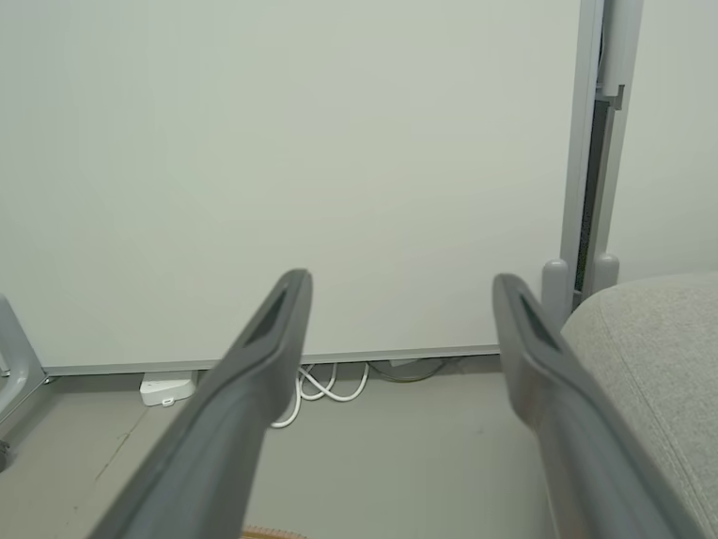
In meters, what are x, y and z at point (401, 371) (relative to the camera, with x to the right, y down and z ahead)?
(0.080, 0.190, 0.862)

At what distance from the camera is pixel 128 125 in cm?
66.3

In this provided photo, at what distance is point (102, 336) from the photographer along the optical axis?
33.27 inches

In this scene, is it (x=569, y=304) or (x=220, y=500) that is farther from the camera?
(x=569, y=304)

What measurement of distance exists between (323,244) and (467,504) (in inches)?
16.76

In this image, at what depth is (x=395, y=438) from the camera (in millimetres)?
738

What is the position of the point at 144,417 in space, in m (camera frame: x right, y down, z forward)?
(-0.380, 0.262, 0.857)

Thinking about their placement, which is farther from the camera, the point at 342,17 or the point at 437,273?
the point at 437,273

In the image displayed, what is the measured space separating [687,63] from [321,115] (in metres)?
0.49

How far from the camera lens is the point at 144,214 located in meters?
0.72

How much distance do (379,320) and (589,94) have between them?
46.3 cm

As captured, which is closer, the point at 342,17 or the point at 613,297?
the point at 613,297

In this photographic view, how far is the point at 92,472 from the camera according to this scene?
0.76 meters

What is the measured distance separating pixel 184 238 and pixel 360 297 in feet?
0.94

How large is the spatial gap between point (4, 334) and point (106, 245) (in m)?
0.28

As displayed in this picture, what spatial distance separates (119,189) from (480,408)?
2.170 feet

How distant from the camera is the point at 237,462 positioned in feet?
0.24

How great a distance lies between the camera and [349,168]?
0.66 metres

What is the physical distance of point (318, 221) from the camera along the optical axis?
2.304 feet

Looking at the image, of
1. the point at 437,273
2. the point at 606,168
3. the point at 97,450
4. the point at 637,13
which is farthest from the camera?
the point at 97,450

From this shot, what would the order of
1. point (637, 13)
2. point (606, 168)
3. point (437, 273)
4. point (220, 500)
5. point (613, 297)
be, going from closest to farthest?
point (220, 500) → point (613, 297) → point (637, 13) → point (606, 168) → point (437, 273)

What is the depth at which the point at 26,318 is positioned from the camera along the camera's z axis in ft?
2.77

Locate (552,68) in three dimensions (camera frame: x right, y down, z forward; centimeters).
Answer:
(24.9, -26.2, 56.8)
